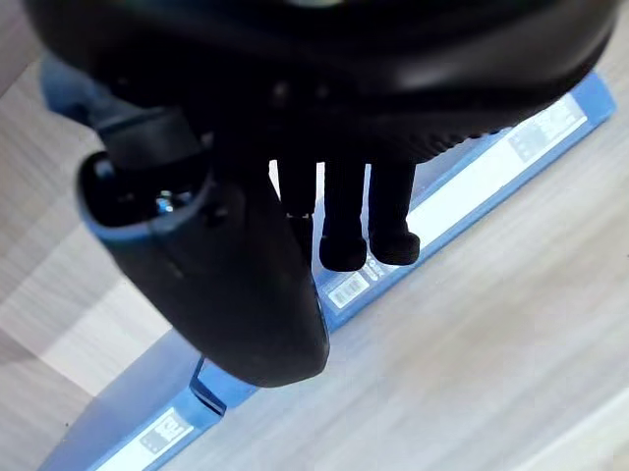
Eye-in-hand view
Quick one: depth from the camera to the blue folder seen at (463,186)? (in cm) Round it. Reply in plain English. I'd estimate 17 centimetres.
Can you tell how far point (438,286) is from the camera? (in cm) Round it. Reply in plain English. Around 17 centimetres.
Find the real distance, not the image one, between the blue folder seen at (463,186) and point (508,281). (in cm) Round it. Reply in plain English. About 6 centimetres apart.
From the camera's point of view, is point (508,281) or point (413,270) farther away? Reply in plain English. That's point (413,270).
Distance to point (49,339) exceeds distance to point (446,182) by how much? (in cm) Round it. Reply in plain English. Something like 25 centimetres.
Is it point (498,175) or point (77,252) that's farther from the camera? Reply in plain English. Point (77,252) is deeper.
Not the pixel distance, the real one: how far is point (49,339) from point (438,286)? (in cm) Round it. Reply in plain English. roughly 54 centimetres
